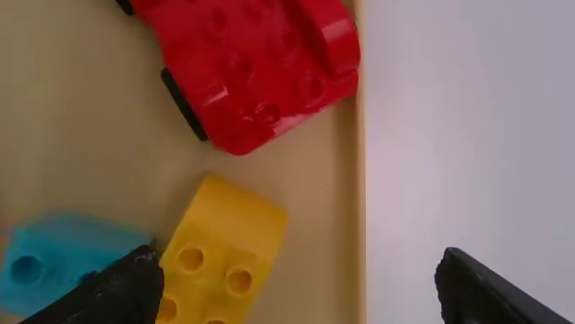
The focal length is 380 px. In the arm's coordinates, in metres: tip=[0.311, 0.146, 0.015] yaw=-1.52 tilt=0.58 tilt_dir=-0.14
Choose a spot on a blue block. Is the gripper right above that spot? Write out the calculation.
Blue block: pixel (62, 261)
Spot straight below the gripper: (287, 247)
Gap right in the image ≈ -0.065 m
Gap up in the image ≈ -0.001 m
Image right, in the arm's axes = (cos(yaw), sin(yaw)) = (cos(-1.52), sin(-1.52)) = (0.051, -0.999)
Image up, in the arm's axes = (-sin(yaw), cos(yaw)) = (0.999, 0.051)
Move = gap right · image right + gap up · image up = -0.065 · (0.051, -0.999) + (-0.001) · (0.999, 0.051) = (-0.004, 0.065) m
New position = tip + move = (0.311, 0.146) + (-0.004, 0.065) = (0.307, 0.211) m
Distance to move = √((-0.004)² + 0.065²) = 0.065 m
Lined up (within 0.02 m)? 0.065 ≥ 0.02, so no
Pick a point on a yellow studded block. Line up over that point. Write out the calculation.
Yellow studded block: pixel (216, 273)
Spot straight below the gripper: (287, 247)
Gap right in the image ≈ -0.022 m
Gap up in the image ≈ -0.006 m
Image right, in the arm's axes = (cos(yaw), sin(yaw)) = (cos(-1.52), sin(-1.52)) = (0.051, -0.999)
Image up, in the arm's axes = (-sin(yaw), cos(yaw)) = (0.999, 0.051)
Move = gap right · image right + gap up · image up = -0.022 · (0.051, -0.999) + (-0.006) · (0.999, 0.051) = (-0.007, 0.022) m
New position = tip + move = (0.311, 0.146) + (-0.007, 0.022) = (0.304, 0.168) m
Distance to move = √((-0.007)² + 0.022²) = 0.023 m
Lined up already (within 0.02 m)? 0.023 ≥ 0.02, so no
